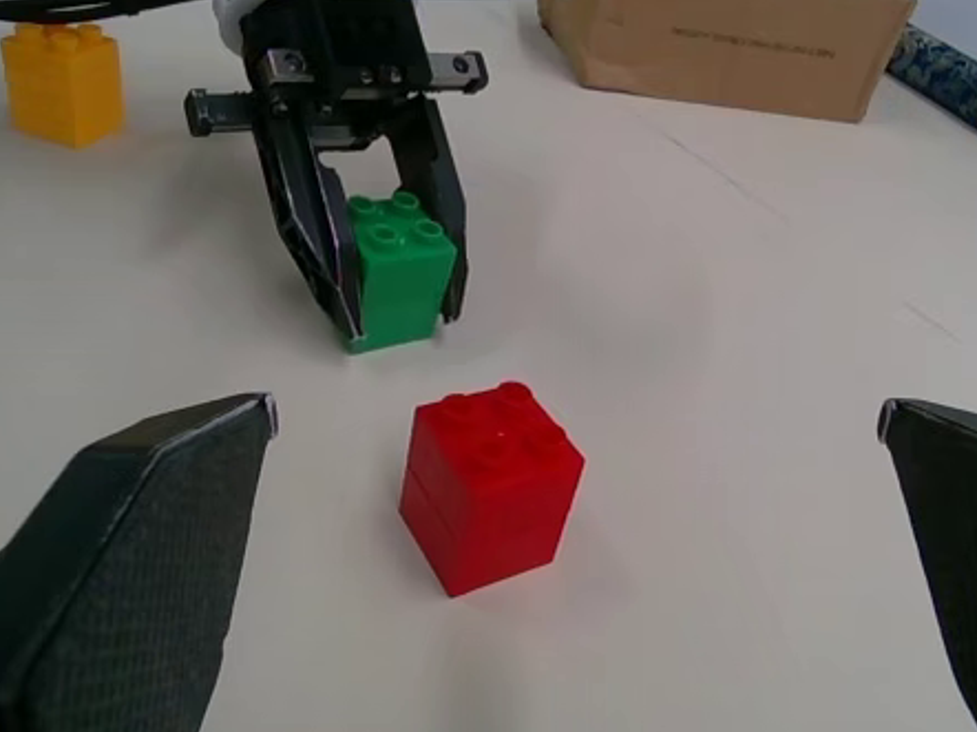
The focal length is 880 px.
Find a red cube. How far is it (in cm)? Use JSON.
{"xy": [487, 487], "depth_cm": 19.0}
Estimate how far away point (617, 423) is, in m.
0.271
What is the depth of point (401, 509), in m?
0.226
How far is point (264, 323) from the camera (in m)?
0.278
